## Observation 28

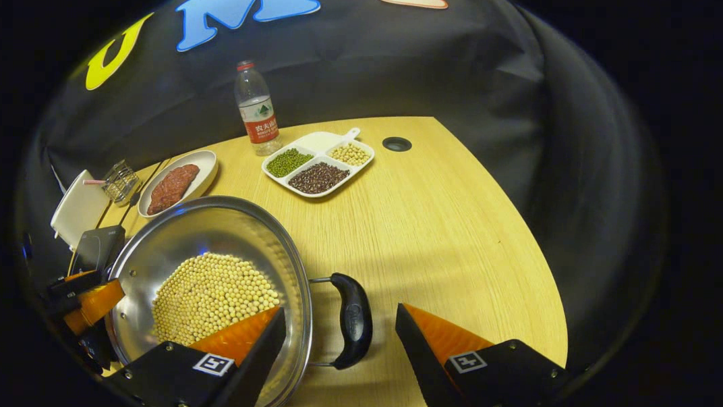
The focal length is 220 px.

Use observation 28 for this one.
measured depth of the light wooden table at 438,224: 0.249 m
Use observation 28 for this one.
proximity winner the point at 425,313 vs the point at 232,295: the point at 425,313
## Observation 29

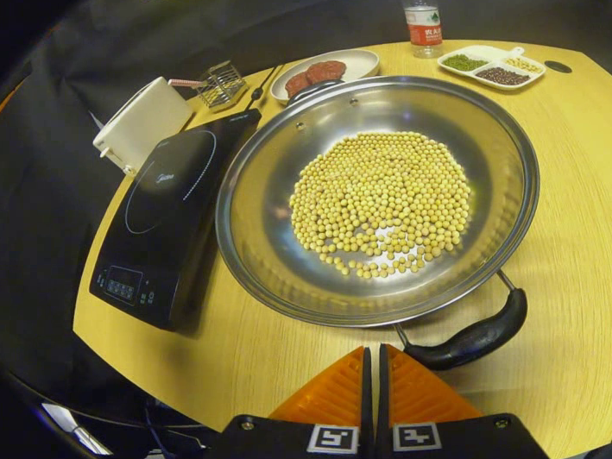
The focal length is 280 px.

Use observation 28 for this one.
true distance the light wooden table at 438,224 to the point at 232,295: 0.254 m
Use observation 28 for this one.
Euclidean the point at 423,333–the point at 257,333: 0.094 m
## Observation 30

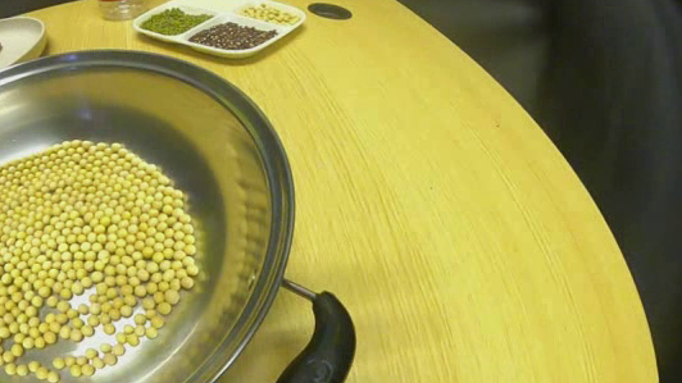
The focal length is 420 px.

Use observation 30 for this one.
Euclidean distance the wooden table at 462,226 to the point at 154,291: 0.205 m
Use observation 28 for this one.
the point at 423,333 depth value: 0.096 m
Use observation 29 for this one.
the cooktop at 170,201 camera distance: 0.337 m
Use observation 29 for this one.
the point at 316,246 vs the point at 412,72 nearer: the point at 316,246
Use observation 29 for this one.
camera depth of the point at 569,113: 0.211 m
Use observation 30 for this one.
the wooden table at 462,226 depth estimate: 0.279 m
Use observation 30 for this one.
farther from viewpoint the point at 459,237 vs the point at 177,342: the point at 459,237
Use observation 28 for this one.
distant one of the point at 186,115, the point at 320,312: the point at 186,115
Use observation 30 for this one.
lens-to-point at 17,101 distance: 0.198 m
